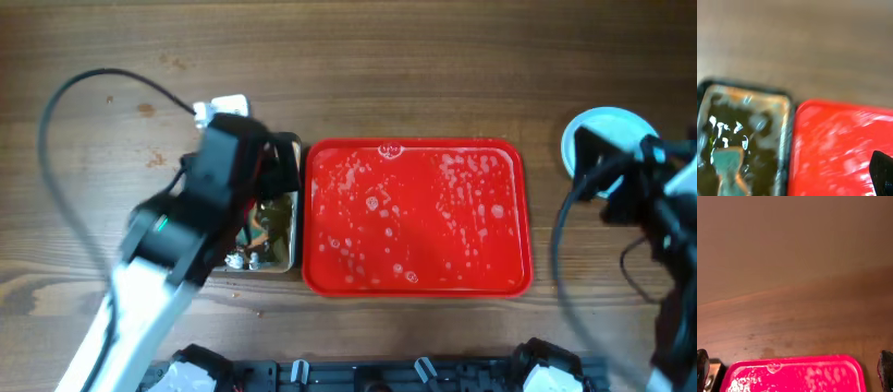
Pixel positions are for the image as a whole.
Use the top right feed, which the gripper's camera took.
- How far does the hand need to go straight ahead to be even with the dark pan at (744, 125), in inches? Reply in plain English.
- For the fingertips to be even with the dark pan at (744, 125), the arm must advance 8.6in.
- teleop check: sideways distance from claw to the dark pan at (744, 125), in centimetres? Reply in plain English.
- The TCP must translate sideways to align with the dark pan at (744, 125), by 7.5cm left.
